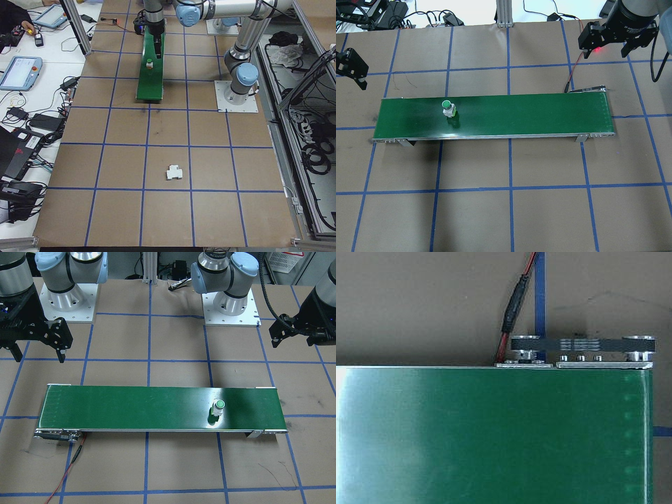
pixel <671, 330> depth value (centimeters): 44
pixel <507, 354> distance from viewpoint (centimeters): 45
farthest of pixel <355, 335> and pixel <610, 482>: pixel <355, 335>
pixel <482, 327>–pixel <507, 354> distance (centimeters): 4
distance pixel <355, 335> to pixel <671, 330> (centimeters): 31
lens-to-pixel <482, 327> distance (centimeters): 45
distance camera to pixel <539, 468> (centimeters): 39
